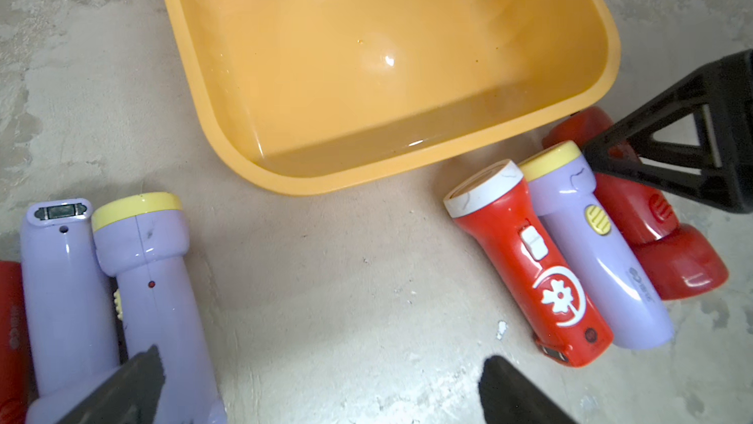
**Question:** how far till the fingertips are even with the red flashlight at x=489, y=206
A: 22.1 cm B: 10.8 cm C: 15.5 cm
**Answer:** B: 10.8 cm

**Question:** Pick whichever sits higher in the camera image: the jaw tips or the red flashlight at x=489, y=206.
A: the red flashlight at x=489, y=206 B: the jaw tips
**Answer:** A: the red flashlight at x=489, y=206

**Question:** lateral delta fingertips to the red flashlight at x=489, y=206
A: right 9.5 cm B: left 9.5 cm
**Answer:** A: right 9.5 cm

